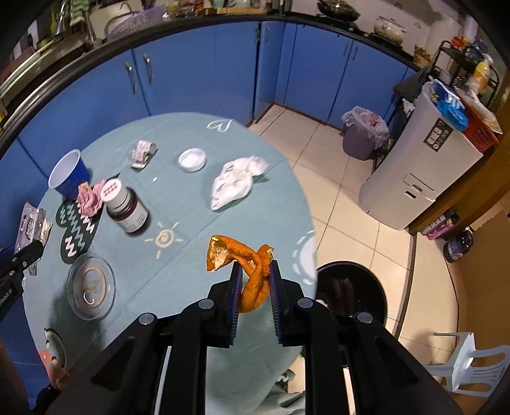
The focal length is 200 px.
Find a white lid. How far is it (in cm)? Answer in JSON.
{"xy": [192, 159], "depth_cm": 26.9}
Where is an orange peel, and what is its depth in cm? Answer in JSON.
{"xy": [242, 255], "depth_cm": 11.3}
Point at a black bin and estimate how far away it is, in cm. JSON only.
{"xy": [357, 290], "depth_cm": 40.3}
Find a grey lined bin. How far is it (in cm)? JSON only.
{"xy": [363, 134], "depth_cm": 101.4}
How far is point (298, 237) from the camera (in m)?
0.23
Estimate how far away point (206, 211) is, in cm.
24.0
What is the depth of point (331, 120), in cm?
129.5
